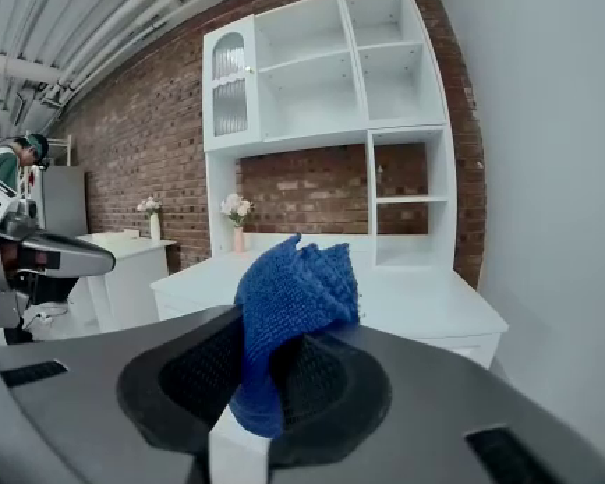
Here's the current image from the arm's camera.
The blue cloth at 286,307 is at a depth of 3.2 inches.
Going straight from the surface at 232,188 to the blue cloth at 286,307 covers 42.9 inches.
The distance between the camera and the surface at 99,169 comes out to 60.5 inches.
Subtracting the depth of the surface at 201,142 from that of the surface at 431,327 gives -28.3 inches.
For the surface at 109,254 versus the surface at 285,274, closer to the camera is the surface at 285,274.
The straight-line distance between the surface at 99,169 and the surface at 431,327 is 111.9 inches.
